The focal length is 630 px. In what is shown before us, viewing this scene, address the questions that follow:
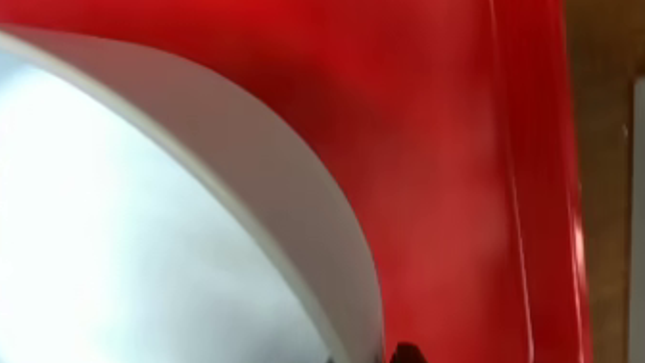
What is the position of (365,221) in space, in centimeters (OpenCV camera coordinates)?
(1.3, 1.2, 18.3)

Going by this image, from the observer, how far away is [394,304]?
193 mm

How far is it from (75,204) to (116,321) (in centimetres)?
2.1

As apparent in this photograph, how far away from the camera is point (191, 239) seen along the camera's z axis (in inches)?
4.15

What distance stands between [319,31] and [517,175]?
0.267 ft

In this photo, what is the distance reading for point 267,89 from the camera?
16.4 centimetres

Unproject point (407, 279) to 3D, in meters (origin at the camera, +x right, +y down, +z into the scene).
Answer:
(0.027, 0.030, 0.193)

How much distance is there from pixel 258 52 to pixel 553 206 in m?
0.10

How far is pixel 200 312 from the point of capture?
0.11 metres

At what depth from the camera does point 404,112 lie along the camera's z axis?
0.18 m

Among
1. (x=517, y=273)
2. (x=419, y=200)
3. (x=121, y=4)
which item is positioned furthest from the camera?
(x=517, y=273)

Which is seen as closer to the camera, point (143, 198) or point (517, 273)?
point (143, 198)

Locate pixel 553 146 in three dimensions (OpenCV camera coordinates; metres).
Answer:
(0.072, -0.011, 0.187)

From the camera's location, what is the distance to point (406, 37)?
6.93 inches

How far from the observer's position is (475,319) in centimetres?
20.6

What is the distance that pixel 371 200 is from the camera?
0.598 ft

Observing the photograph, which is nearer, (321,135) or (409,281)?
(321,135)

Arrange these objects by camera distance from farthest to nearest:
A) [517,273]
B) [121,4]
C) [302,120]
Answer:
[517,273], [302,120], [121,4]

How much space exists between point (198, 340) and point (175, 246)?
0.02 metres

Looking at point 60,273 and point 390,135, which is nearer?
point 60,273

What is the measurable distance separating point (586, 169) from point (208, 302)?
0.15 metres

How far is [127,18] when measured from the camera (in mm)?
148

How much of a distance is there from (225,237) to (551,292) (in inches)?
5.55
